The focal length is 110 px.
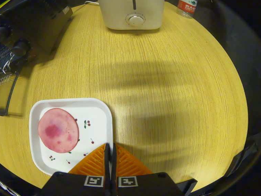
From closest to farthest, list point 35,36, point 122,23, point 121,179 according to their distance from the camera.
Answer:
point 121,179 < point 35,36 < point 122,23

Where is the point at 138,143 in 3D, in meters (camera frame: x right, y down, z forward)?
(0.014, 0.072, 0.142)

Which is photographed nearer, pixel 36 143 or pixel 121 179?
pixel 121 179

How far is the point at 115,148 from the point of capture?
121 millimetres

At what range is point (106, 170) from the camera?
77 mm

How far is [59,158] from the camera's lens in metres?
0.12

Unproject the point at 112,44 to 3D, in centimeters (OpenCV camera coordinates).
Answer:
(-3.2, -12.5, 19.6)

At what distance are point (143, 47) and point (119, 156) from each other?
211 millimetres

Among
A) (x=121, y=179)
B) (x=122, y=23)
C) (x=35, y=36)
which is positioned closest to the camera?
(x=121, y=179)

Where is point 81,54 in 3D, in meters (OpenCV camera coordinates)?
(-0.097, -0.103, 0.190)

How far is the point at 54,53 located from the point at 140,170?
30.1cm

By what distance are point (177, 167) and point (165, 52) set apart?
0.762ft

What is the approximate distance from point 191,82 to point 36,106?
0.28m

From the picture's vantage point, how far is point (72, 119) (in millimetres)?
147

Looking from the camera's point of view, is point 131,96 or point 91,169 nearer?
point 91,169

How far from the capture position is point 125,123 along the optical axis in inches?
5.99

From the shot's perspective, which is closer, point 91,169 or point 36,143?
point 91,169

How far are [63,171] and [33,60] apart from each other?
300 millimetres

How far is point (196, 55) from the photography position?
193mm

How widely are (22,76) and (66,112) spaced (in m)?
0.21

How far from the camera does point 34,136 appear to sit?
12.5 cm

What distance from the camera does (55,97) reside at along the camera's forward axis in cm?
16.4

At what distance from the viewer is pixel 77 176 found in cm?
5.6
